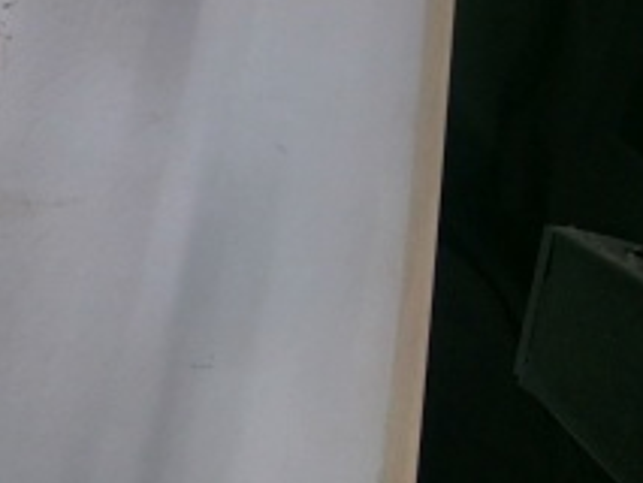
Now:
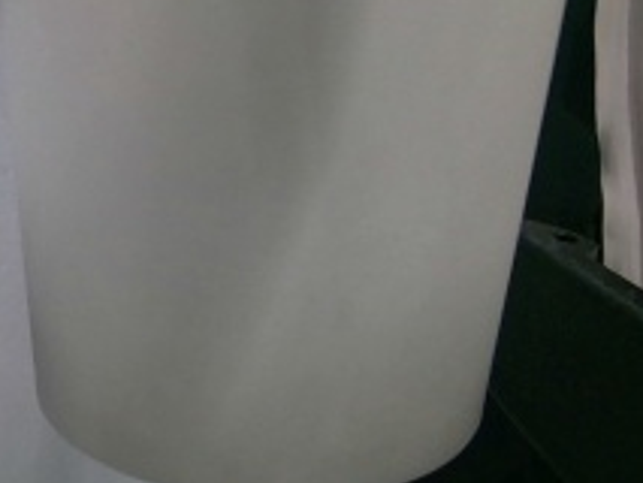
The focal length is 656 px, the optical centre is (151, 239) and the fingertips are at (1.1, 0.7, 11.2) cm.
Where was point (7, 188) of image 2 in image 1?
[117, 121]
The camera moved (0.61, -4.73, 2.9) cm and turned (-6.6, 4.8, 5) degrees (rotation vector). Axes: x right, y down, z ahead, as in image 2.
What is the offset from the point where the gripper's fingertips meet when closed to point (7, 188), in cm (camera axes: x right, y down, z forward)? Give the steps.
In image 1: (117, 121)
Lens distortion: small
Corrected for the turn = (117, 121) rotated by (6.6, -4.8, -5) degrees = (46, 46)
Shift in y = 46 - 188 = -142 px
Pixels from centre = 46 - 239 = -193 px
Depth = (focal length * move down - pixels from centre * move ahead) / shift = (656 * (-4.73) - (-193) * 2.9) / (-142) = (-3102.88 - (-559.7)) / (-142) = -2543.18 / (-142) = 17.9 cm
Right of the camera = (x - centre x) * depth / focal length = (7 - 151) * 17.9 / 656 = -3.9 cm
Down from the camera = (y - centre y) * depth / focal length = (188 - 239) * 17.9 / 656 = -1.4 cm
Offset = (right, down, depth) - fingertips = (-3.9, -1.4, 17.9) - (1.1, 0.7, 11.2) = (-5.0, -2.1, 6.7) cm
Between the fingers? no
